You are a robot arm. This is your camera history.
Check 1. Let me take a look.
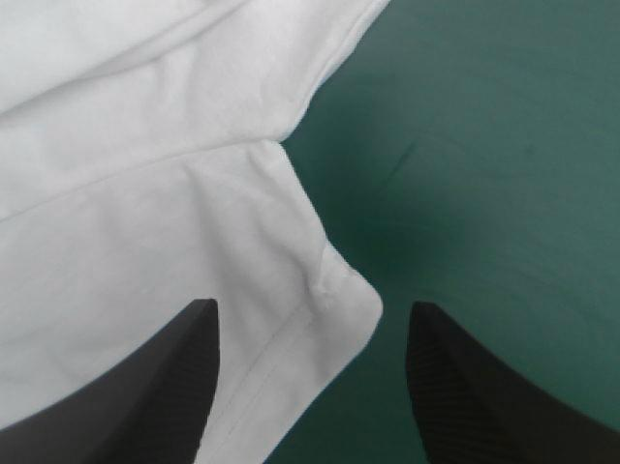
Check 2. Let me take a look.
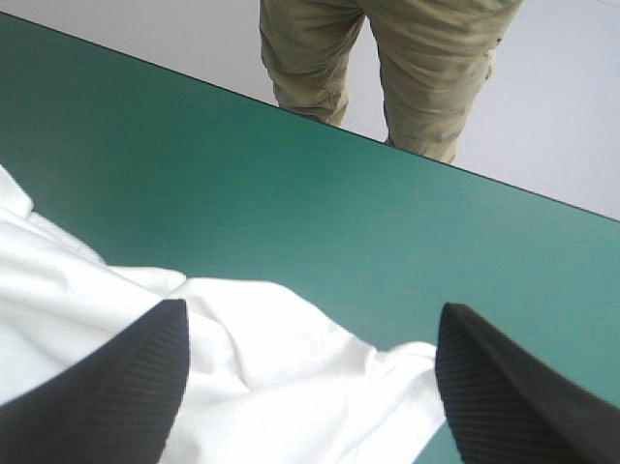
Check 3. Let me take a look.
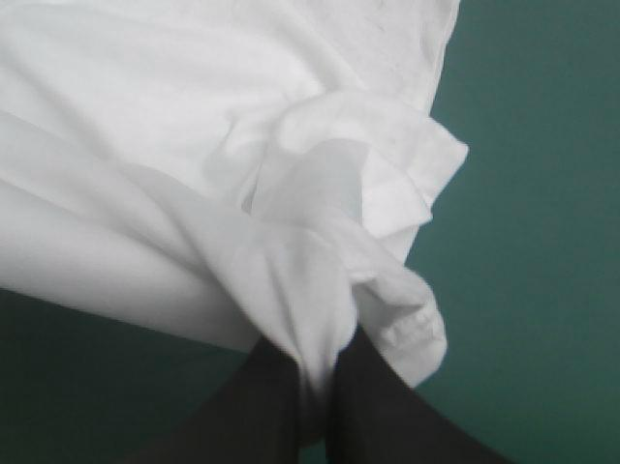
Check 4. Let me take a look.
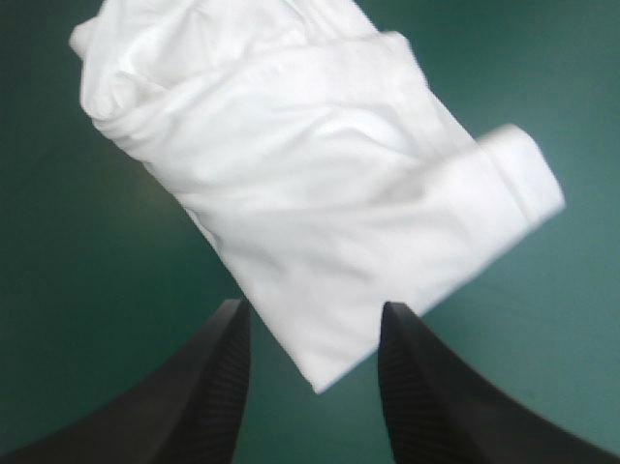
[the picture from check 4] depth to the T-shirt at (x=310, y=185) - 0.28m.
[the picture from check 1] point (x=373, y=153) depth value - 0.15m.
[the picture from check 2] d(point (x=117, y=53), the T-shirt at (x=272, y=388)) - 0.33m.
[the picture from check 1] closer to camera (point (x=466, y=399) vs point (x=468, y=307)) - Point (x=466, y=399).
